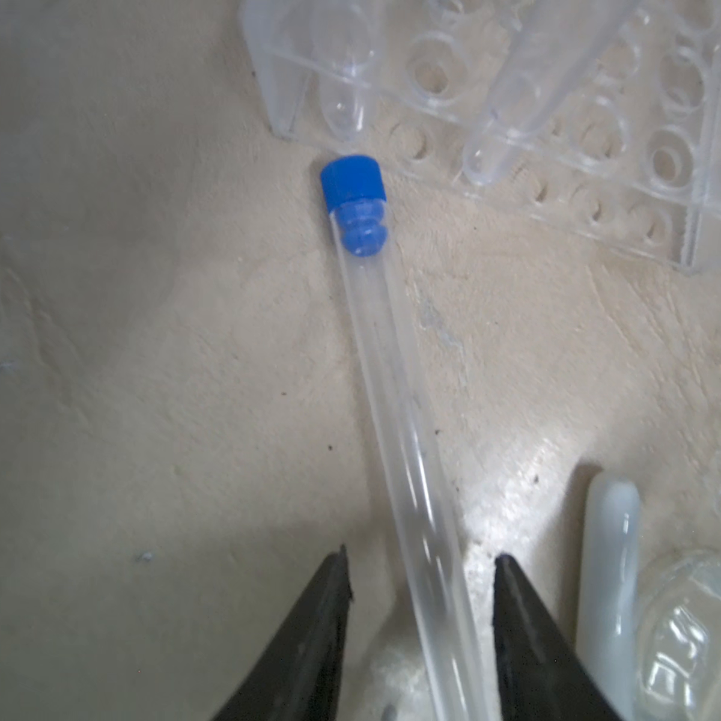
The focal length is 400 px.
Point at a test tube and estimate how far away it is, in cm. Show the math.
Location: (353, 193)
Edge pixels: (379, 446), (434, 434)
Span in the image = sqrt((434 - 379)**2 + (446 - 434)**2) = 56 px
True span ~ 1.5 cm
Distance = focal length * true span / span in the image = 400 * 1.5 / 56 = 10.7 cm
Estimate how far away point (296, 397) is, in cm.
10.6
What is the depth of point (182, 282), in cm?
10.3
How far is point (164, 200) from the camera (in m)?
0.104
